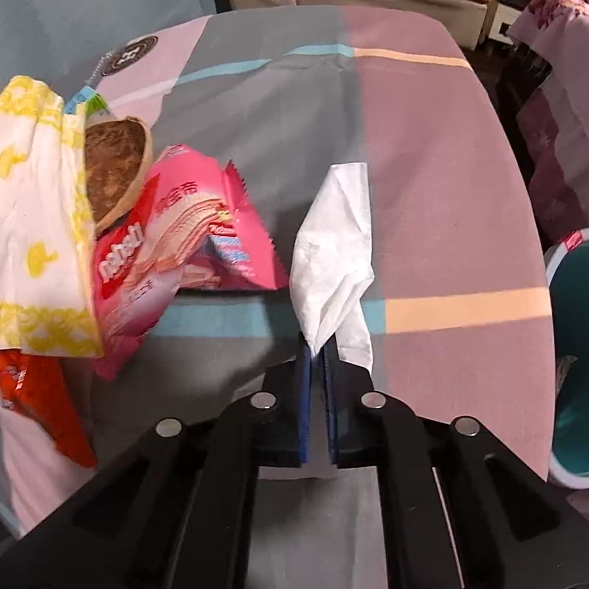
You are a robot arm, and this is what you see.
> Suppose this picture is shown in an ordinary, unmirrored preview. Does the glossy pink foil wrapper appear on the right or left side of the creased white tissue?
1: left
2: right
1
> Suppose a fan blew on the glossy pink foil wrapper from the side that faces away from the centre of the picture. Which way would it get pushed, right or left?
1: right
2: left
1
